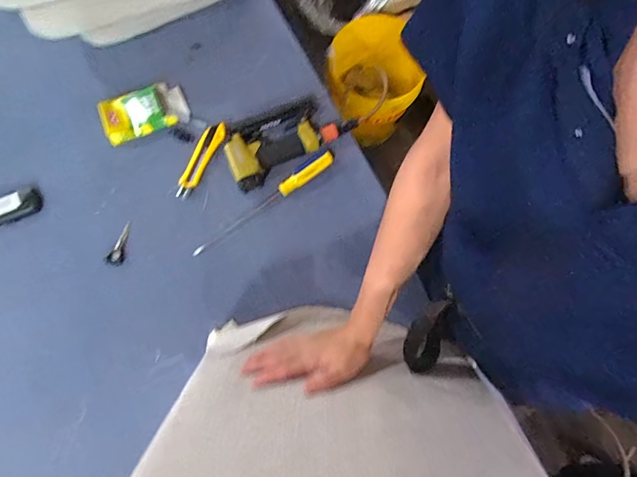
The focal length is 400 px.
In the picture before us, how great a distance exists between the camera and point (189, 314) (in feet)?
2.327

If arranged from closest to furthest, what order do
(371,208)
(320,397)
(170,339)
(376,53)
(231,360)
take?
(320,397), (231,360), (170,339), (371,208), (376,53)

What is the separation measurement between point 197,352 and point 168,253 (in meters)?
0.189

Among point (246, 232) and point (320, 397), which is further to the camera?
point (246, 232)

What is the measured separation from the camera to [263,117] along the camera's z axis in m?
0.779

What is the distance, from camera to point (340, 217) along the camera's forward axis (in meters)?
0.764

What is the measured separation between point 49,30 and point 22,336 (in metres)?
0.558

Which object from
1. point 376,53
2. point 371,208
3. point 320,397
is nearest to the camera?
point 320,397

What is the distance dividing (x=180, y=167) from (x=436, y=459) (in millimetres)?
651

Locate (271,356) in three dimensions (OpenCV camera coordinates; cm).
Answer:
(-7.0, 17.5, 58.6)

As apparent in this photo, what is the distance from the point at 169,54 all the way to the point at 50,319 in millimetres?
561

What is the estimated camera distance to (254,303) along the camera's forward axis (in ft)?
2.324

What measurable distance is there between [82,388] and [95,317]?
117 millimetres

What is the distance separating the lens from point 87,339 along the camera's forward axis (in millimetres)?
686

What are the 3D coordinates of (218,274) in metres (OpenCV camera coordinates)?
(-0.183, 0.067, 0.724)

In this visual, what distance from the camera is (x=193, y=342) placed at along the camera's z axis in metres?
0.694

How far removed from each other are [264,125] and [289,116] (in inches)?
2.16

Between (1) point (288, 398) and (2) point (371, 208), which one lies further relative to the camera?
(2) point (371, 208)

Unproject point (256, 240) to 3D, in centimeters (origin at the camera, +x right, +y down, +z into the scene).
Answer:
(-11.4, 0.3, 73.8)

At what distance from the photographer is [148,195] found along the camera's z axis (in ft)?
2.465

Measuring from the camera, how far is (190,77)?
2.795 feet

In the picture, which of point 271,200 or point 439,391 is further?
point 271,200

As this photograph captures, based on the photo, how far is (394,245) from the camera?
51.4 cm
